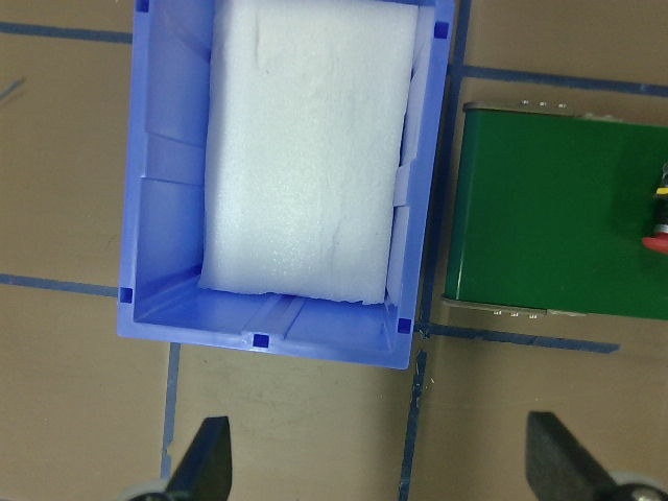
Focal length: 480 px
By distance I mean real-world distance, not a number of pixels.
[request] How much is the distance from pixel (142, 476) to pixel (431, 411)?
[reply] 298 mm
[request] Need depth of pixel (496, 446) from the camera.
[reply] 467 mm
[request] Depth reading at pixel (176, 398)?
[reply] 478 mm
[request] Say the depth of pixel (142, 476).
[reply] 488 mm
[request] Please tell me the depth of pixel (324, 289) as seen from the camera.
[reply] 425 mm
